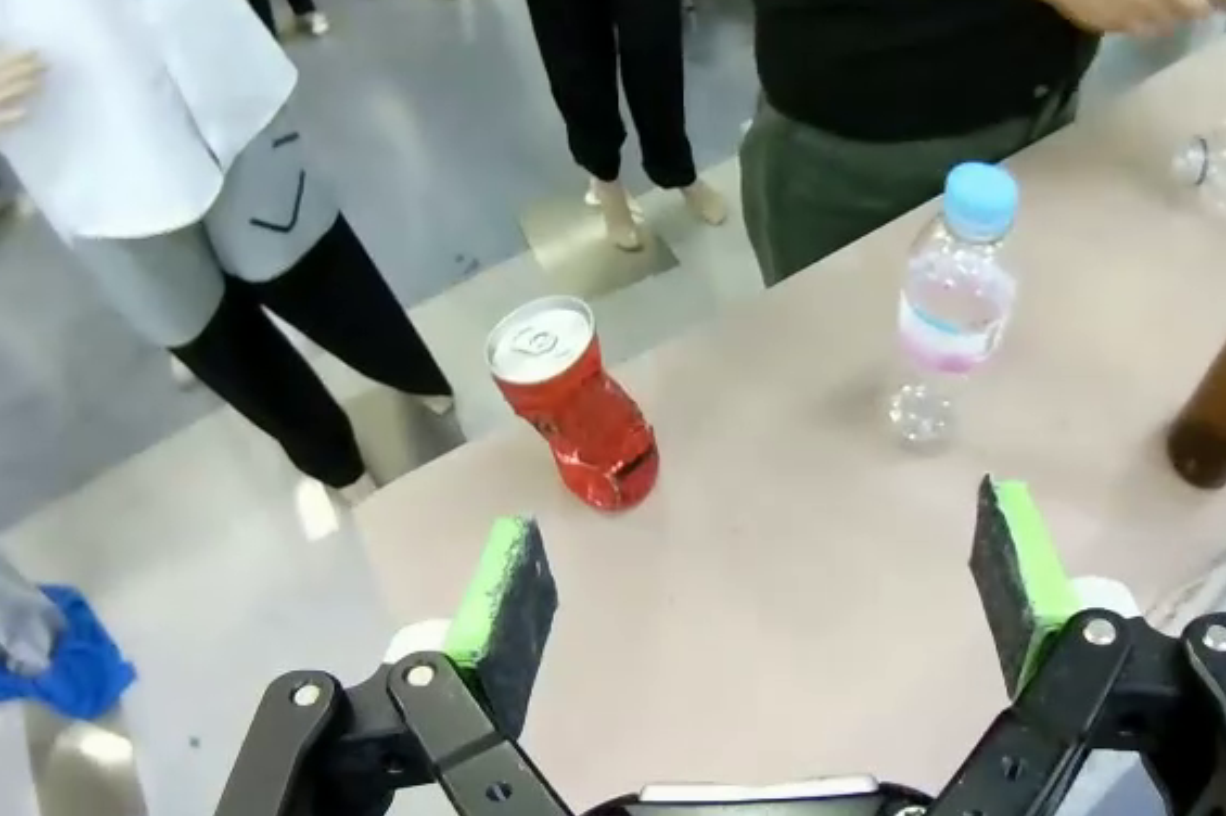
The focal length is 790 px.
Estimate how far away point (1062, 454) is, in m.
0.397
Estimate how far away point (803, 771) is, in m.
0.310
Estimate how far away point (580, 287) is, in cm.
174.2
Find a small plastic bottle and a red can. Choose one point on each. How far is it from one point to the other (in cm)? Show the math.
Small plastic bottle: pixel (958, 285), depth: about 32.6 cm
Red can: pixel (543, 350), depth: about 33.6 cm
Gap across the image: about 18.5 cm
Depth gap = 33.6 - 32.6 = 1.0 cm
Distance = sqrt(gap across the image^2 + depth gap^2) = sqrt(18.5^2 + 1.0^2) = 18.5 cm
